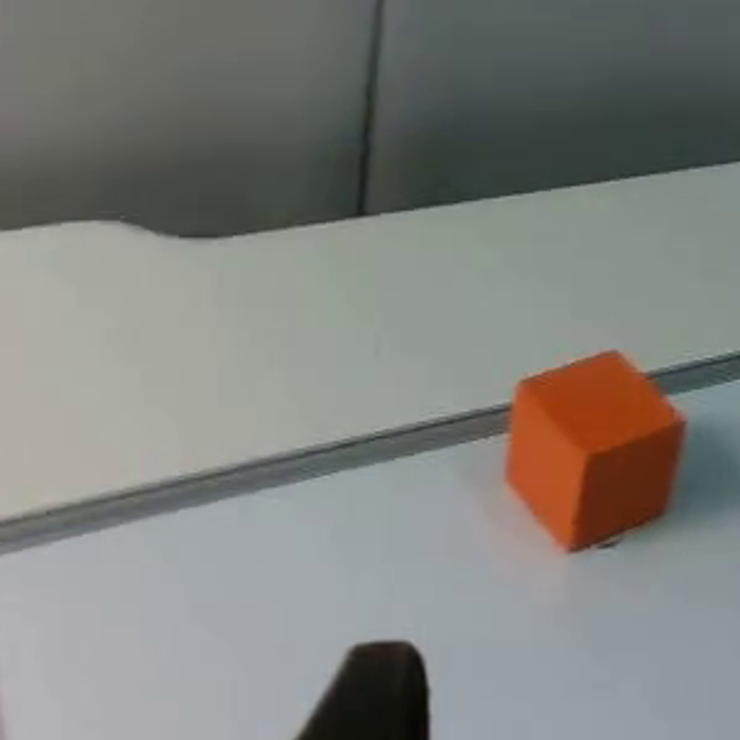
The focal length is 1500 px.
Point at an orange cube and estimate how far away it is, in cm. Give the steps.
Location: (594, 430)
Endpoints: (567, 365), (622, 530)
Span in pixels = √((622 − 567)² + (530 − 365)²) = 174 px
Physical span ≈ 6.8 cm
Depth = focal length × physical span / span in pixels = 1500 × 6.8 / 174 = 58.6 cm
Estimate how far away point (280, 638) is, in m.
0.53
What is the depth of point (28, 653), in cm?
51.8
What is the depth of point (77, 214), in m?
0.77
